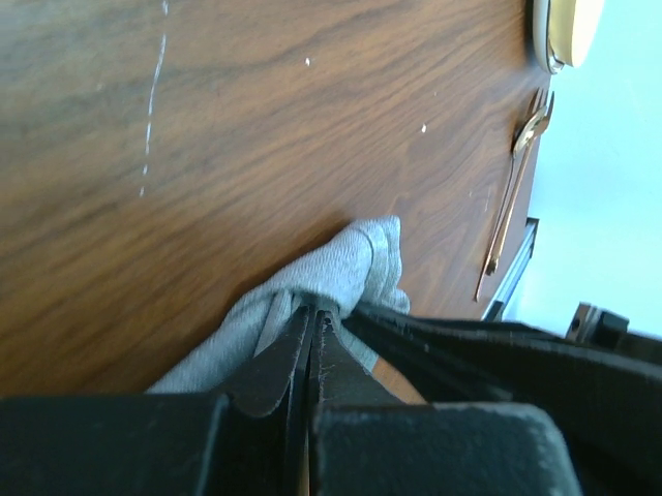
(1) From where this photo was taken, how far away is the spot at (x=327, y=271)?
Solution: 5.7 in
(2) The napkin at pixel (x=340, y=264) closer than the copper utensils at pixel (x=514, y=176)? True or false?
Solution: True
(3) The spot at (x=609, y=308) — depth?
Solution: 25.8 in
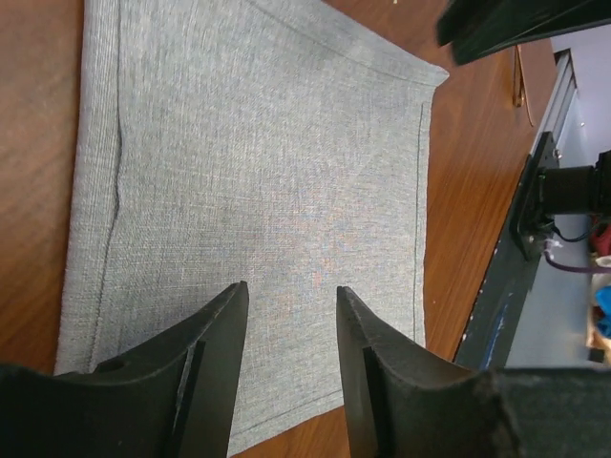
(4) From where this photo was taken, how far away is the napkin at pixel (x=267, y=192)?
Solution: 8.0 in
(5) The spot at (x=434, y=108) closer than the spot at (x=101, y=107)? True or false?
Solution: False
(6) The spot at (x=97, y=210) — depth?
Solution: 5.9 in
